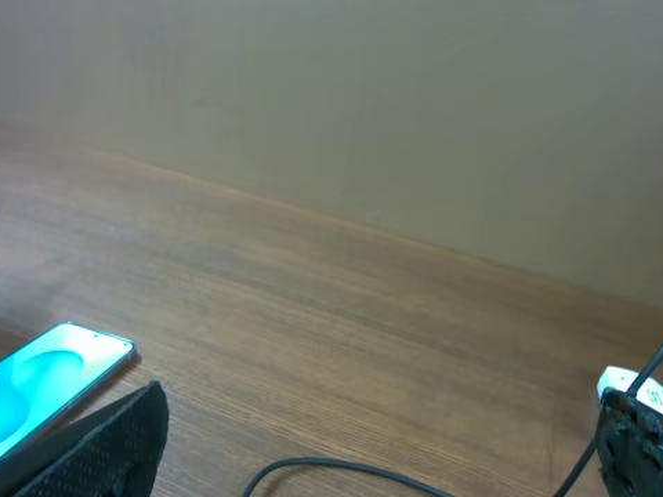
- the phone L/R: Left.
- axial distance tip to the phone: 13.5cm.
